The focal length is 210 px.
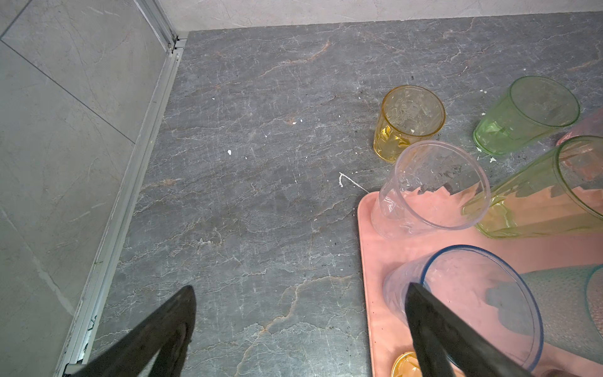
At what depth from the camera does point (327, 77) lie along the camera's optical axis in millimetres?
438

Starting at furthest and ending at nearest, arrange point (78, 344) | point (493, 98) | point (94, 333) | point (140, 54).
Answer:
point (140, 54), point (493, 98), point (78, 344), point (94, 333)

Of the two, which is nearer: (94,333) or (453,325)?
(453,325)

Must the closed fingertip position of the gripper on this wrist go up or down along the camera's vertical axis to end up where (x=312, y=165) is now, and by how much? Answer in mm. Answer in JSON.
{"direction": "up", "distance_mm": 74}

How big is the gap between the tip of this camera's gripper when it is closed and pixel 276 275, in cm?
22.3

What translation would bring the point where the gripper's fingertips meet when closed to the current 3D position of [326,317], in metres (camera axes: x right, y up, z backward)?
(0.034, -0.120, -0.185)

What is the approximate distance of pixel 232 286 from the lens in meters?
0.299

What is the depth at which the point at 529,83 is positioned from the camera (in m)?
0.305

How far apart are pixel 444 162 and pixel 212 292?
331mm

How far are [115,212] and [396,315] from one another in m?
0.497

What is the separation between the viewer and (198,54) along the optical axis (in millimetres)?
484

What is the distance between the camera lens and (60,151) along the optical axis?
32.0 cm

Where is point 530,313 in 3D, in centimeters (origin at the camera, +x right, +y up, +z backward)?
(16.7, -9.2, -15.4)

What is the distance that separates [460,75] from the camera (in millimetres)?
423

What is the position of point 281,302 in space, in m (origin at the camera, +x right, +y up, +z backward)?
(-0.027, -0.157, -0.288)

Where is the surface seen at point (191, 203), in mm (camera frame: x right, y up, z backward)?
(-182, -37, -349)

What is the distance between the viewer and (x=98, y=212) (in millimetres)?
378

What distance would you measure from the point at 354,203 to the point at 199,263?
25.0 cm

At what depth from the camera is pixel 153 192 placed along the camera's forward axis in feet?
1.182

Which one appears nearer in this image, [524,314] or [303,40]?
[524,314]

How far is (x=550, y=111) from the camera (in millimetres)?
309

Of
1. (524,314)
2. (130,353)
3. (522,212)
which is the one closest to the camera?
(130,353)

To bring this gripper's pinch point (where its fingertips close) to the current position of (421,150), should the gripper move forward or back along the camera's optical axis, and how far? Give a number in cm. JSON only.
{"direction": "forward", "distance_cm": 11.9}

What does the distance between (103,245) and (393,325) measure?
0.486 metres

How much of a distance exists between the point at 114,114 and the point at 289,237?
1.343 ft

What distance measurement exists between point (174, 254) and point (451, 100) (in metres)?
0.546

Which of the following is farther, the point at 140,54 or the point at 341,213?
the point at 140,54
